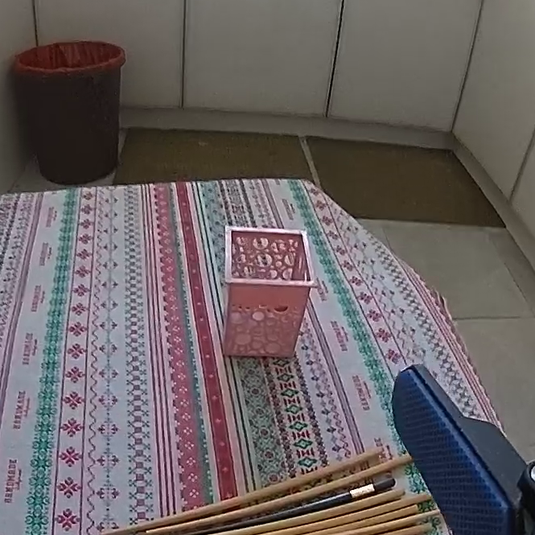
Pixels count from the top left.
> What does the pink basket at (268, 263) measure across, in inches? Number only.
2.7
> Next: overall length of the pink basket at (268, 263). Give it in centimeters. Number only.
12.0
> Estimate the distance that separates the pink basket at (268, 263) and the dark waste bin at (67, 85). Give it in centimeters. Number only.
71.9
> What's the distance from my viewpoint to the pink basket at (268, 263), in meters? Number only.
0.476
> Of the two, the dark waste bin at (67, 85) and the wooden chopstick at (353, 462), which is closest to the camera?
wooden chopstick
